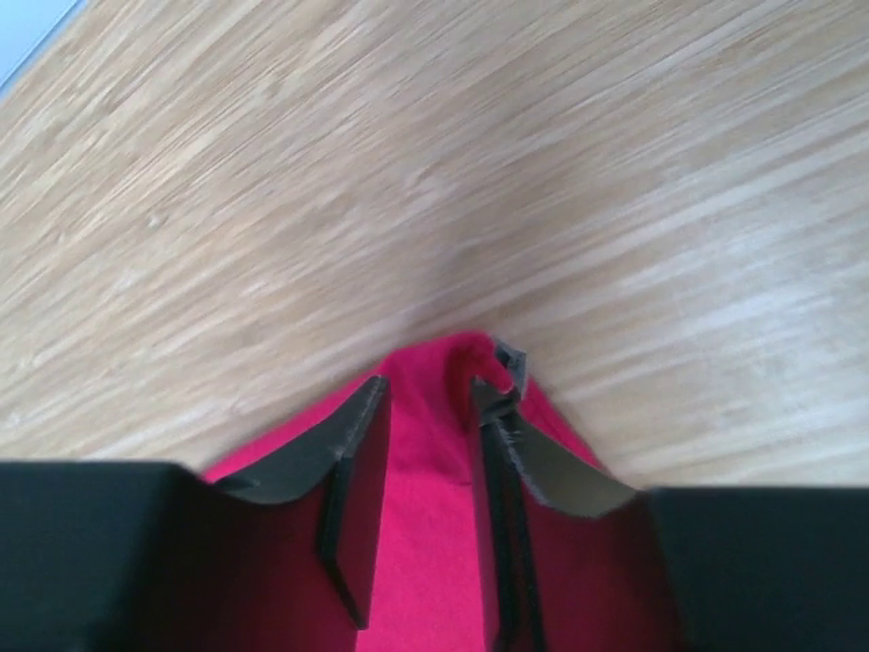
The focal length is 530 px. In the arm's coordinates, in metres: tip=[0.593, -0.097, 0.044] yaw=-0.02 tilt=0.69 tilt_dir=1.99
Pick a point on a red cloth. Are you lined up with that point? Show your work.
Red cloth: pixel (427, 607)
Where the gripper would land if lowered straight down: (443, 372)
Error right in the picture ≈ -0.006 m
Error up in the picture ≈ -0.091 m
Picture right, in the arm's axes = (cos(yaw), sin(yaw)) = (cos(-0.02), sin(-0.02)) = (1.000, -0.020)
Picture up, in the arm's axes = (-sin(yaw), cos(yaw)) = (0.020, 1.000)
Move = error right × picture right + error up × picture up = -0.006 × (1.000, -0.020) + (-0.091) × (0.020, 1.000) = (-0.008, -0.091) m
New position = tip + move = (0.593, -0.097) + (-0.008, -0.091) = (0.585, -0.188) m
Distance to move = √((-0.008)² + (-0.091)²) = 0.091 m
Lined up (within 0.02 m)? 0.091 ≥ 0.02, so no
